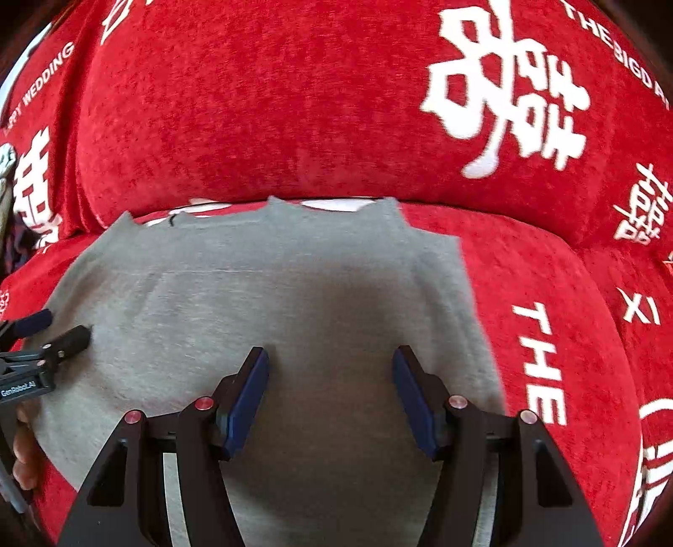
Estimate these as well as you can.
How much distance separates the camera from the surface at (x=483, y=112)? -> 146 mm
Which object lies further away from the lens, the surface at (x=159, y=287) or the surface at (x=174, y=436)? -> the surface at (x=159, y=287)
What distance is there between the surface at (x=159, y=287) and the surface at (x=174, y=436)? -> 144 mm
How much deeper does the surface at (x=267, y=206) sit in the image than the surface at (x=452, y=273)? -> 77 mm
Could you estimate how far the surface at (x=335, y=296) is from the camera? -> 153 mm
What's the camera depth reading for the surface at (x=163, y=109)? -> 166 mm
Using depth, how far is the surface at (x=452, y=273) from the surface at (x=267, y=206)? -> 174 mm
